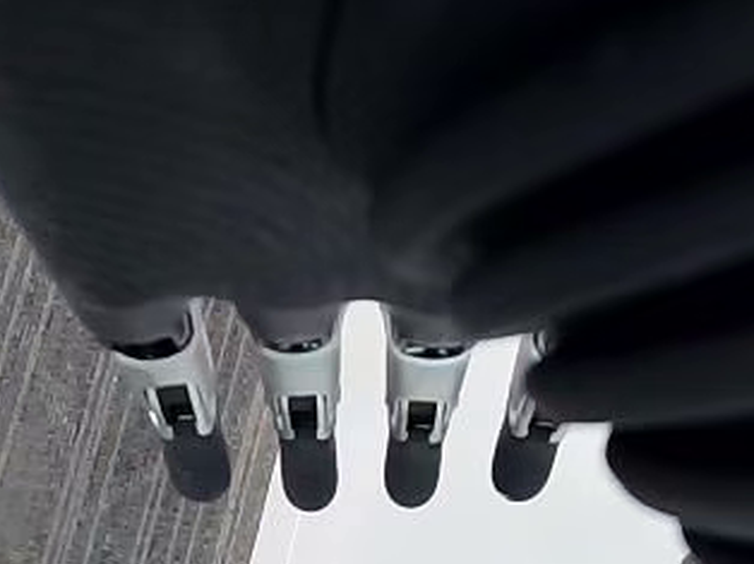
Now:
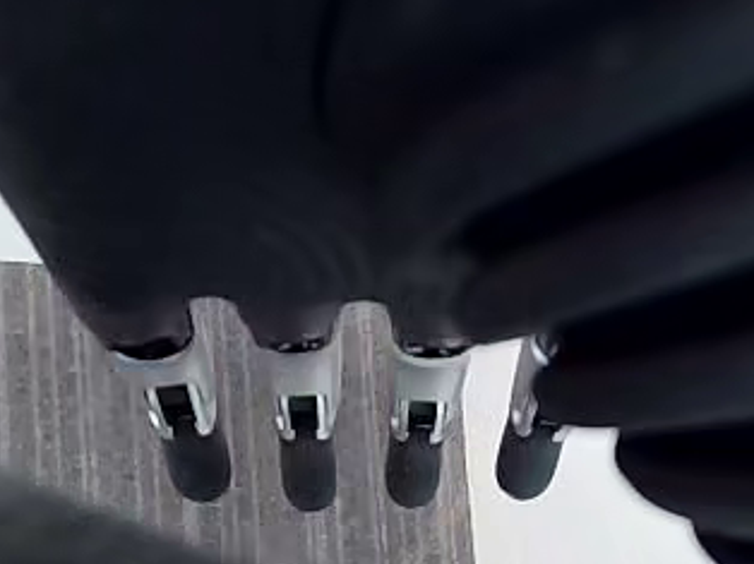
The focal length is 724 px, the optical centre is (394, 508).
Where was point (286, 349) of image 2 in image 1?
on the gripper
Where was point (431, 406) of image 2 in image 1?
on the gripper
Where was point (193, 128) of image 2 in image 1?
on the gripper
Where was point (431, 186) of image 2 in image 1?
on the gripper
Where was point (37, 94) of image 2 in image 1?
on the gripper
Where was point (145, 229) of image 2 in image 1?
on the gripper
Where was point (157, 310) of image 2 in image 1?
on the gripper
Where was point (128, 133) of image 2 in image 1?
on the gripper
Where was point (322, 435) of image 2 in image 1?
on the gripper
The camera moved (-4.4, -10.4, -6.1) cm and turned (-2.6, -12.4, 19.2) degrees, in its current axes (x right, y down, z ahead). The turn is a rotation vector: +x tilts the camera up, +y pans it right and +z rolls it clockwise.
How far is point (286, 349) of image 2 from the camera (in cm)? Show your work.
Same point in image 1: it moves with the camera, so can't triangulate
Estimated depth: about 13.4 cm
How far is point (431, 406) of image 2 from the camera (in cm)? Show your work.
Same point in image 1: it moves with the camera, so can't triangulate
Estimated depth: about 14.9 cm
